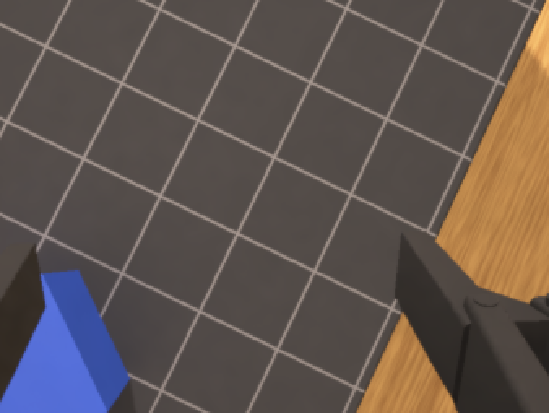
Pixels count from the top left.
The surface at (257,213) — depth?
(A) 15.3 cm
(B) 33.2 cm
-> (B) 33.2 cm
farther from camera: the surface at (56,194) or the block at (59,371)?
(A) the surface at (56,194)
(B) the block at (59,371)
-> (A) the surface at (56,194)
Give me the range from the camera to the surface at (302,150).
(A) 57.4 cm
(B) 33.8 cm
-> (B) 33.8 cm
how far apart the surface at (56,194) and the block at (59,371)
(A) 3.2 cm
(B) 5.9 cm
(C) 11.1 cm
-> (C) 11.1 cm
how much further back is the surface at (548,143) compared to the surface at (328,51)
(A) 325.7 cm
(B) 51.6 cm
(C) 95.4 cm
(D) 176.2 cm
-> (C) 95.4 cm
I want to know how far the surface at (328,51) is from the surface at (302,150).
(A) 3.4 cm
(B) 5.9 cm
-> (B) 5.9 cm
